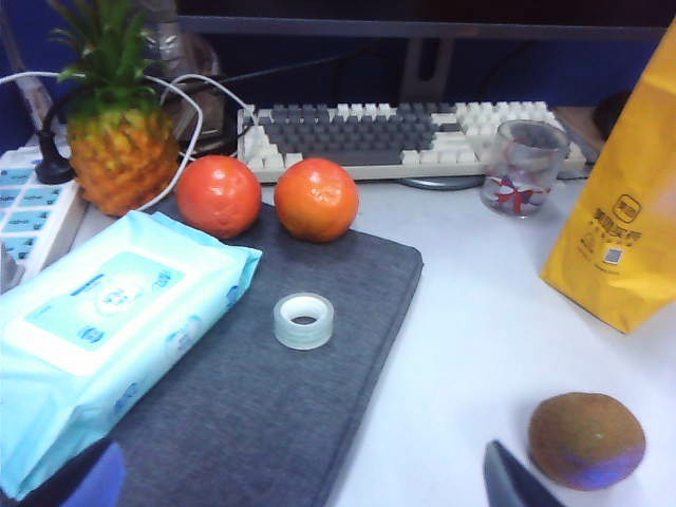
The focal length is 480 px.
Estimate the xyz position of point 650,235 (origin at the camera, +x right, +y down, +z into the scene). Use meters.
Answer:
(0.236, -0.015, 0.375)

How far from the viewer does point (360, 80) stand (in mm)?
679

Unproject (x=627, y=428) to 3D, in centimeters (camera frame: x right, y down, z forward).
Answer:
(17.3, 10.7, 29.7)

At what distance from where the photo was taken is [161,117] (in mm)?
472

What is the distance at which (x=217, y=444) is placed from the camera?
294 mm

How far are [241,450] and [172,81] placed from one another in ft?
1.241

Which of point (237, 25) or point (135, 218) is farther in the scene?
point (237, 25)

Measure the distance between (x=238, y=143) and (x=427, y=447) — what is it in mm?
412

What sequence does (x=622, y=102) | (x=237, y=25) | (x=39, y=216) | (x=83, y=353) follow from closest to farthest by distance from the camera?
(x=83, y=353) < (x=39, y=216) < (x=237, y=25) < (x=622, y=102)

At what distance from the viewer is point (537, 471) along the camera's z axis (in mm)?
321

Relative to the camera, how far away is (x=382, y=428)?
1.111ft

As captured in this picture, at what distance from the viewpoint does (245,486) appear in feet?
0.905

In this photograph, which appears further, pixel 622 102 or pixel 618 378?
pixel 622 102

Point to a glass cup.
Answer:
[525,163]

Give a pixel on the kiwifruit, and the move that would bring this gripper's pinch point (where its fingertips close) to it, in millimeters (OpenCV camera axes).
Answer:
[586,437], offset (152, 71, 193)

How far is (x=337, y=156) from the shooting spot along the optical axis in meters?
0.576

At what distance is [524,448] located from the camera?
1.095ft

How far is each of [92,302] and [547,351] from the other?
35.3cm

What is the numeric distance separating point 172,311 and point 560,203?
1.564 ft
